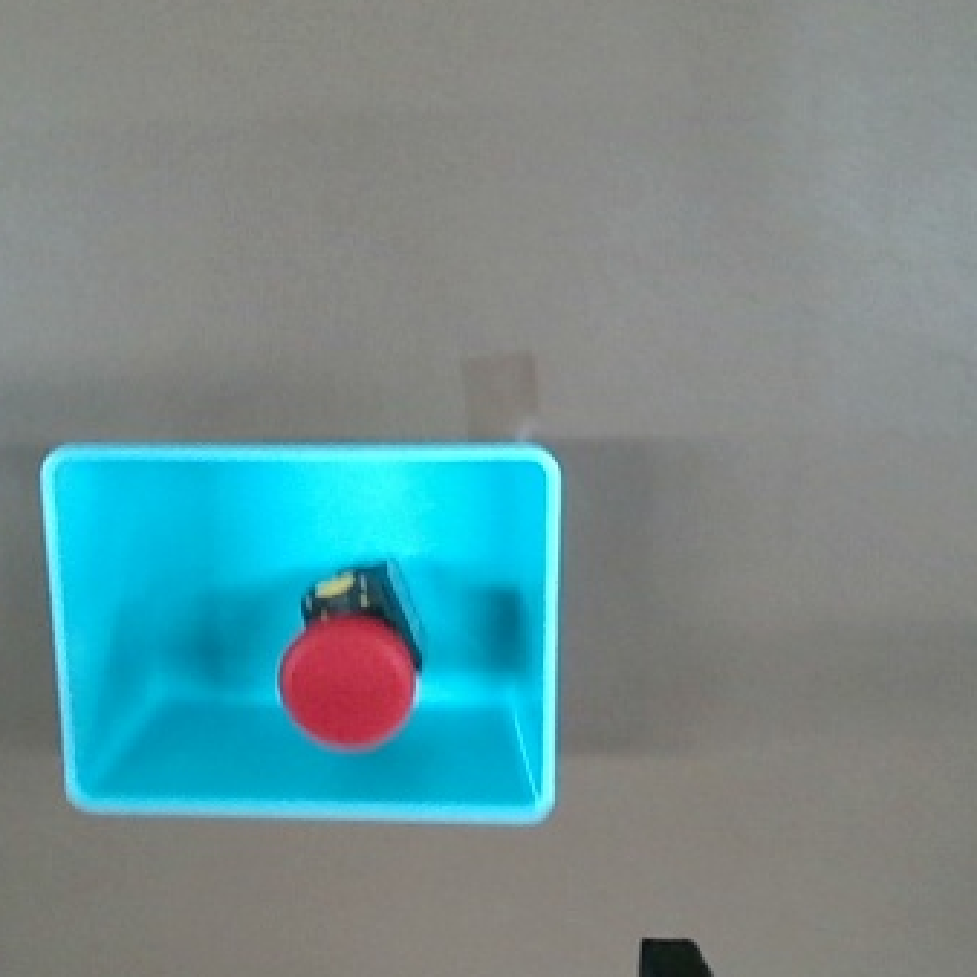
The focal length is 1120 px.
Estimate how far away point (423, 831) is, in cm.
40.2
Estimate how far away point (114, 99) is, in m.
0.357
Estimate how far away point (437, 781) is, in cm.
34.2
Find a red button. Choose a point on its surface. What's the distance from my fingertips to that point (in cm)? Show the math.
Where the fingertips would meet: pixel (314, 970), depth ≈ 16.4 cm
Red button: pixel (348, 672), depth ≈ 30.7 cm
Ahead = object depth - fingertip depth = 30.7 - 16.4 = 14.3 cm
Right of the fingertips ≈ 0.0 cm
Down from the fingertips ≈ -2.8 cm
Total distance = sqrt(ahead^2 + right^2 + down^2) = sqrt(14.3^2 + 0.0^2 + (-2.8)^2) = 14.6 cm
